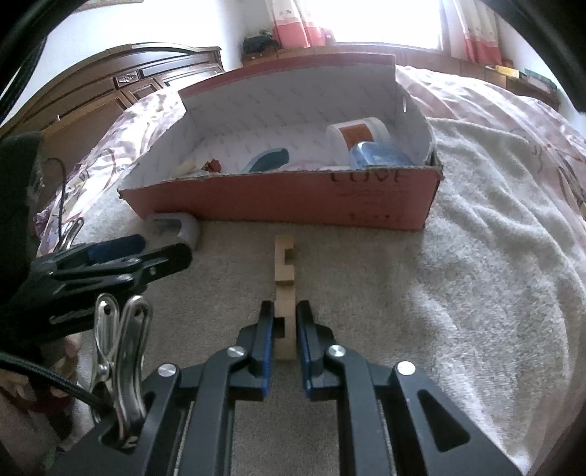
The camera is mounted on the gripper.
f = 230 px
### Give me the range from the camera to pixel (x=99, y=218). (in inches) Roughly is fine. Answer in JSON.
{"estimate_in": 10}

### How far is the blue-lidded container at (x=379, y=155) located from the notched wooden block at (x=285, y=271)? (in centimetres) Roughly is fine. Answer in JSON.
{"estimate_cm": 9}

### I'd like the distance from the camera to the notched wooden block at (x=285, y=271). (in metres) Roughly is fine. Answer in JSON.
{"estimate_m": 0.13}

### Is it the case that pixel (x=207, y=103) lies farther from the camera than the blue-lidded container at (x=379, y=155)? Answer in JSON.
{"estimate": true}

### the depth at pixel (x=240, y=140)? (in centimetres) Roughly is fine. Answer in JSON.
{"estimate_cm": 26}

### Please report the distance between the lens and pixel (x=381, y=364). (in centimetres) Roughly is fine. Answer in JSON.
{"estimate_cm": 10}

